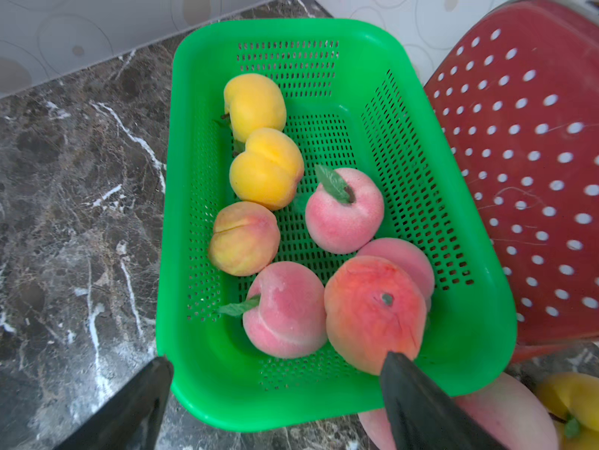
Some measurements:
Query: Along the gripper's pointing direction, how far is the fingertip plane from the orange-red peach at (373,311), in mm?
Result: 57 mm along the approach axis.
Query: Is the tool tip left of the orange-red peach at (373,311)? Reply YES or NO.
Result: YES
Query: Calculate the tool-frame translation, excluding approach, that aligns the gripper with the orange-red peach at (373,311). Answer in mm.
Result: It's 59 mm to the right and 30 mm down.
